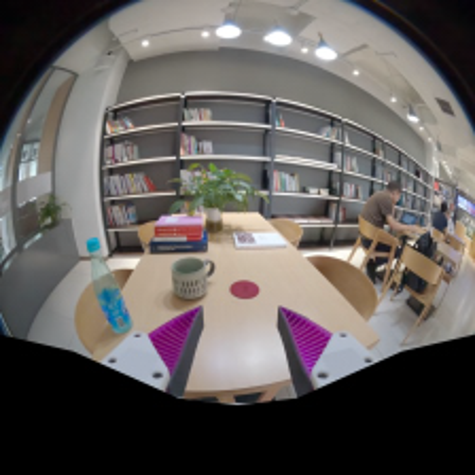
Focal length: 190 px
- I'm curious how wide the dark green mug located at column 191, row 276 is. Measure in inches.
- 3.6 in
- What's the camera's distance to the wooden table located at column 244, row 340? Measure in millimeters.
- 362 mm
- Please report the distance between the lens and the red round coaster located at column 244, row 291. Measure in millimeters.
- 532 mm
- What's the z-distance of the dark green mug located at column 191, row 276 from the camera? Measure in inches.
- 17.8 in
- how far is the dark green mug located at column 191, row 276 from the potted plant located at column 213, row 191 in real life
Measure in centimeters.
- 51.7 cm
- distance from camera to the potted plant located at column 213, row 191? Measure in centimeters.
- 86.3 cm
